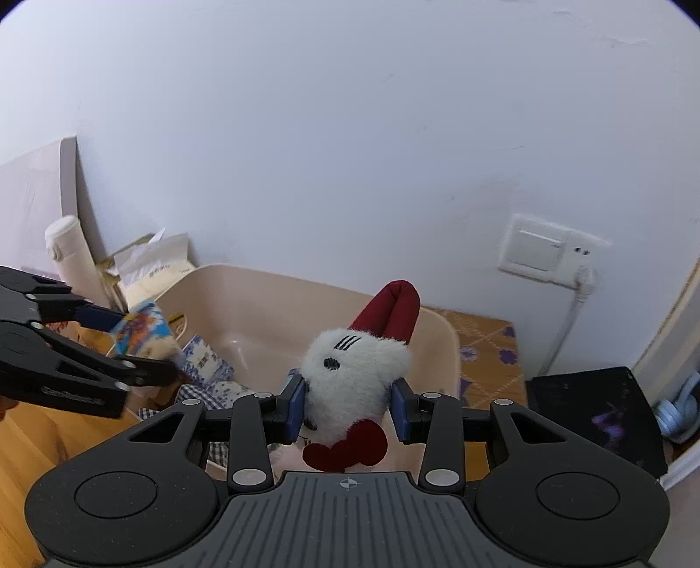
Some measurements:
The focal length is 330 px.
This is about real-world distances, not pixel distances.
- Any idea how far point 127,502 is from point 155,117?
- 54.9 centimetres
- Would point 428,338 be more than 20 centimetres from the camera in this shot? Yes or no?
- yes
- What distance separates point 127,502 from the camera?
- 4.2 centimetres
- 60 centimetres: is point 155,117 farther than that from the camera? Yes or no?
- no
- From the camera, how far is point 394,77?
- 31.2 centimetres
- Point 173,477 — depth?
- 5.2 centimetres
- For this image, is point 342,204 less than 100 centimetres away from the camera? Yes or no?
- yes
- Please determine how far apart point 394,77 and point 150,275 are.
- 42.0 centimetres
